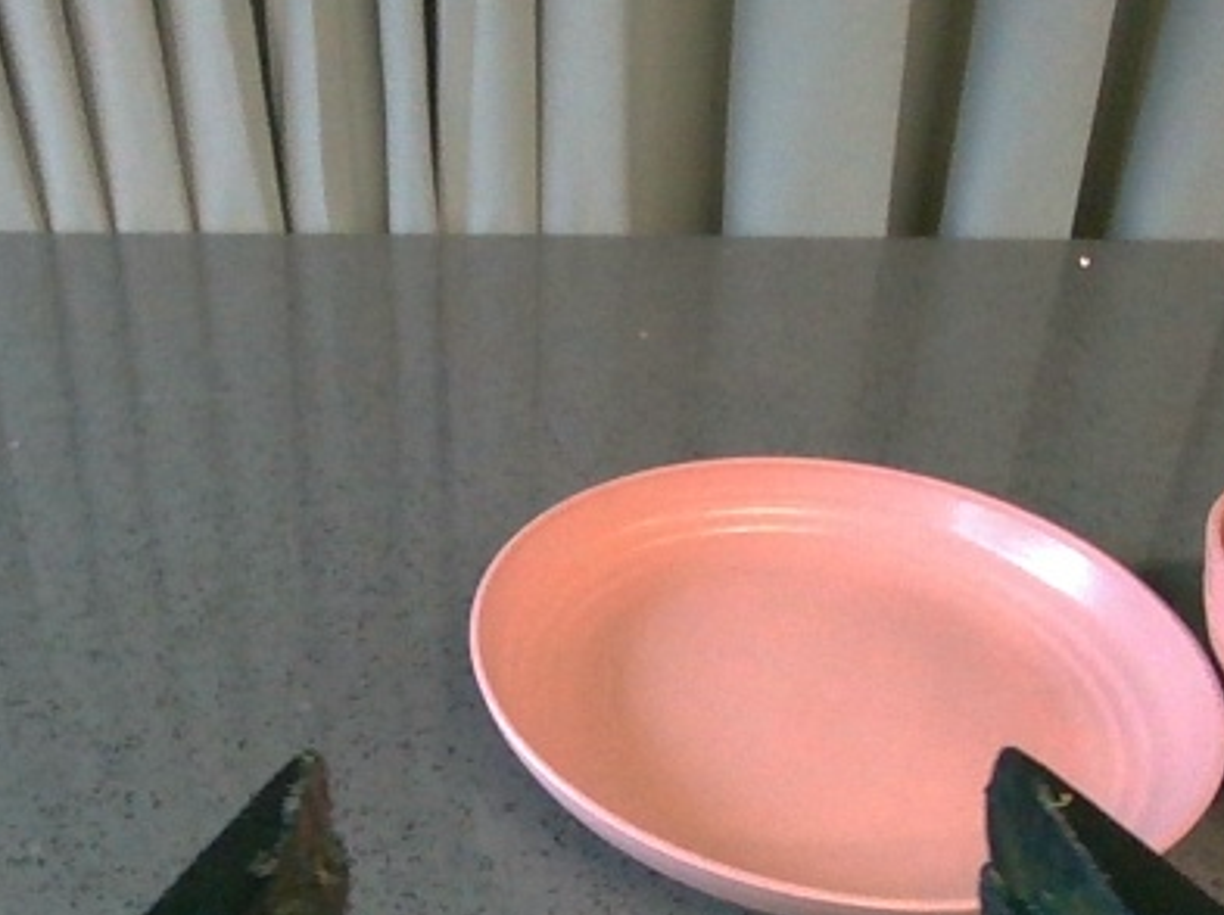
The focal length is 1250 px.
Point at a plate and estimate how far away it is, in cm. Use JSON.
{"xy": [767, 667], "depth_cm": 35.5}
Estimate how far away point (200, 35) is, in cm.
65.3
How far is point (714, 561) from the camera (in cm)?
39.9
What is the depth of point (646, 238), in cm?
73.0
